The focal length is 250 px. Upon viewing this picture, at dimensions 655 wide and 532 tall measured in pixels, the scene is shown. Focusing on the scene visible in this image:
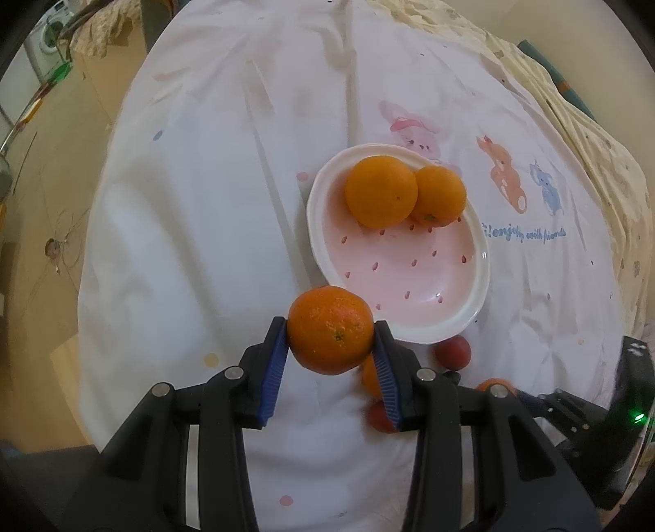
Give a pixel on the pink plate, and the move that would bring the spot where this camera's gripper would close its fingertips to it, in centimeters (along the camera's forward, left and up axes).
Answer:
[440, 287], offset (10.4, -11.2, 1.1)

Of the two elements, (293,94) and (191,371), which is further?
(293,94)

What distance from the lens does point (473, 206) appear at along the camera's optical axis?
0.27 metres

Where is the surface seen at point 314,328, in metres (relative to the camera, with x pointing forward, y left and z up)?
(0.103, 0.006, -0.027)

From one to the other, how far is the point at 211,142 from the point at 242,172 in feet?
0.14

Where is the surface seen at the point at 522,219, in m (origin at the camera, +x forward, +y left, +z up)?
(0.301, -0.299, 0.067)

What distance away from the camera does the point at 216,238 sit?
0.17 metres

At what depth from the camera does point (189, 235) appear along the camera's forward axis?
15.5cm

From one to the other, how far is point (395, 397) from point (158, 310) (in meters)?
0.15

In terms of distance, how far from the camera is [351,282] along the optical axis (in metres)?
0.20

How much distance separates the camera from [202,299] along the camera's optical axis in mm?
154

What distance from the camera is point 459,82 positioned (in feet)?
1.19

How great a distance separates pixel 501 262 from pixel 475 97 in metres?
0.36

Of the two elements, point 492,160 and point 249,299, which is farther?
point 492,160

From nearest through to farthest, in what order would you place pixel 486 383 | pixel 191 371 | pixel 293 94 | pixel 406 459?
pixel 191 371 → pixel 406 459 → pixel 486 383 → pixel 293 94

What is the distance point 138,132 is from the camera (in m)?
0.16

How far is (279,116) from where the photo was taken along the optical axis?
22.1cm

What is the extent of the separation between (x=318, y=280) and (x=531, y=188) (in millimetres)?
420
